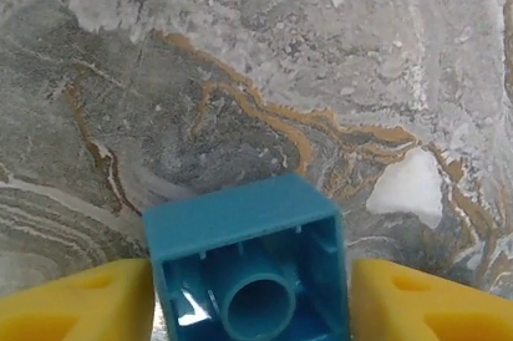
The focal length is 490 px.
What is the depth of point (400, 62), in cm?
10.7
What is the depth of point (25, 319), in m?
0.070
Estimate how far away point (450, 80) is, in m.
0.111
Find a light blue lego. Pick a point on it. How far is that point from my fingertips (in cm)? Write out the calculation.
Where the fingertips would meet: at (250, 285), depth ≈ 9.3 cm
Light blue lego: at (247, 256), depth ≈ 8.2 cm
Ahead = object depth − fingertip depth = 8.2 − 9.3 = -1.1 cm
Right of the fingertips ≈ -0.1 cm
Down from the fingertips ≈ -0.9 cm
Straight-line distance = √(ahead² + right² + down²) = √((-1.1)² + (-0.1)² + (-0.9)²) = 1.4 cm
